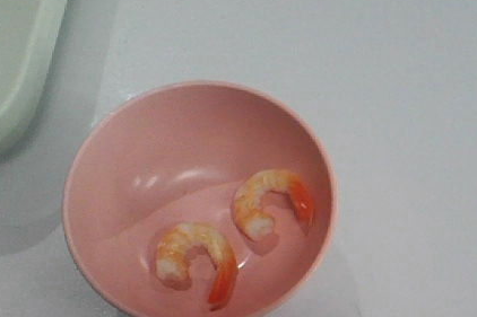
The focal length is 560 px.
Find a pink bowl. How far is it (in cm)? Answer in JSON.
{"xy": [166, 160], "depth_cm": 32.1}
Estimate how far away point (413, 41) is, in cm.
38.3
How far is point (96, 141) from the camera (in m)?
0.29
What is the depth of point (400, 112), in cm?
36.2
